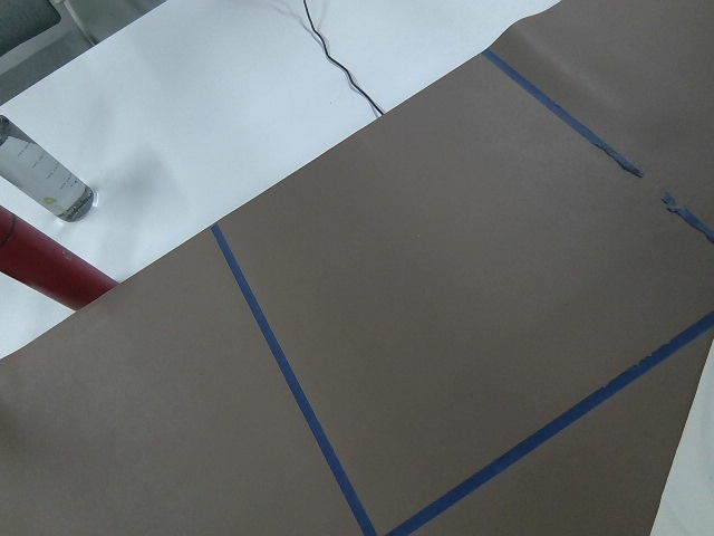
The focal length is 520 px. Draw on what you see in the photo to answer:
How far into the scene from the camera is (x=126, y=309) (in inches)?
24.13

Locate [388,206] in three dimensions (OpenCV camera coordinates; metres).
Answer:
(0.035, -0.073, 0.583)

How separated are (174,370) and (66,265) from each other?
0.734ft

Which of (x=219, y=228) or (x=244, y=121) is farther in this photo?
(x=244, y=121)

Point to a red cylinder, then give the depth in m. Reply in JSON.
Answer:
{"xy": [45, 269], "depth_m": 0.626}

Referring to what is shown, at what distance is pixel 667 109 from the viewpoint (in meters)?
0.546

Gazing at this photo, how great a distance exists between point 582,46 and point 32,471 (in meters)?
0.779

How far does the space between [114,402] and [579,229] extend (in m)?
0.518

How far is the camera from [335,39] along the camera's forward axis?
889mm

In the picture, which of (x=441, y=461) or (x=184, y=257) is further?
(x=184, y=257)

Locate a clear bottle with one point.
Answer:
(40,173)

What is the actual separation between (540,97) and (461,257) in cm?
22.2

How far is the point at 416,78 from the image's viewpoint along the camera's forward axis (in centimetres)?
80.1

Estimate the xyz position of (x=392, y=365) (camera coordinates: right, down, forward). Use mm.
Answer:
(33, 91, 500)

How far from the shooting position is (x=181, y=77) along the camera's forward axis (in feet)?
3.116

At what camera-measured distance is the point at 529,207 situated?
53.6cm

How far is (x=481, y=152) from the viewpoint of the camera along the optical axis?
58.3 centimetres

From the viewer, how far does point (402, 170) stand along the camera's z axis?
1.969 ft

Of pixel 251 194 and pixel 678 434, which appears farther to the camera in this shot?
pixel 251 194
